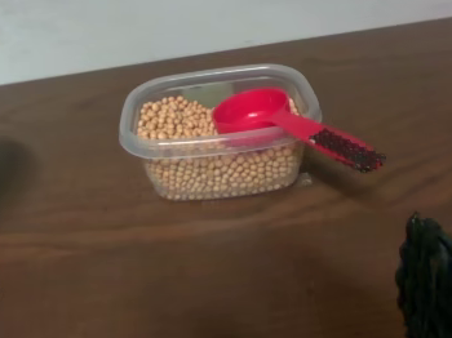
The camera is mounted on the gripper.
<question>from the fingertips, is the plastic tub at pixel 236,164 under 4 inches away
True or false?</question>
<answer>false</answer>
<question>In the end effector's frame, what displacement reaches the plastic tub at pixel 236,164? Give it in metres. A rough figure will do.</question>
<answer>The gripper should go 0.04 metres right, 0.09 metres down and 0.21 metres forward.</answer>
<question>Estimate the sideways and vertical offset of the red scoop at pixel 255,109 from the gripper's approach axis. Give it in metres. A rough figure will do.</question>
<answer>The in-plane displacement from the gripper axis to the red scoop at pixel 255,109 amounts to 0.06 metres right and 0.07 metres down.</answer>
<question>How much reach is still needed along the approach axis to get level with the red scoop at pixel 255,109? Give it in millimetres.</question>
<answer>249 millimetres more.</answer>
